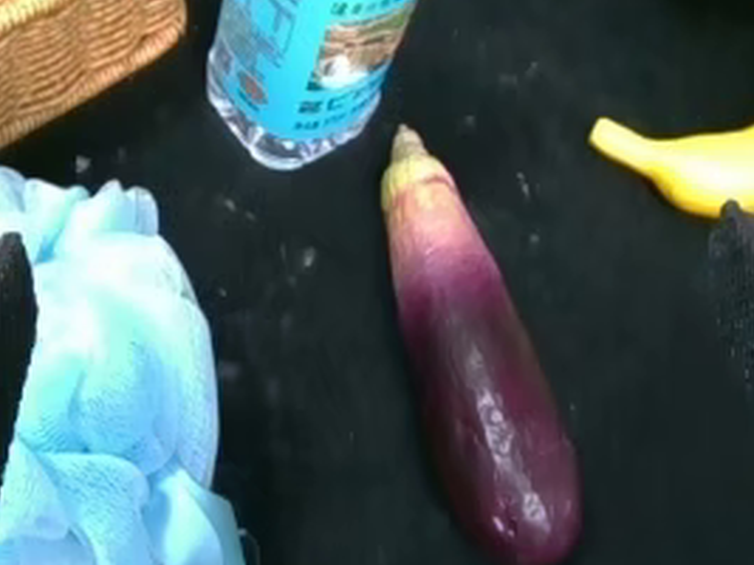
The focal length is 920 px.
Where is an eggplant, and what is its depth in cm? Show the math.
Pixel: (498, 442)
Edge pixels: (413, 371), (524, 329)
Size in pixels = √((524 - 413)² + (371 - 329)²) = 119 px
True size ≈ 3.9 cm
Distance = focal length · true size / size in pixels = 920 · 3.9 / 119 = 30.2 cm
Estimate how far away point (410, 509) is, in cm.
30.4
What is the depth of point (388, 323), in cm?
33.4
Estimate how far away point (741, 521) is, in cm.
32.4
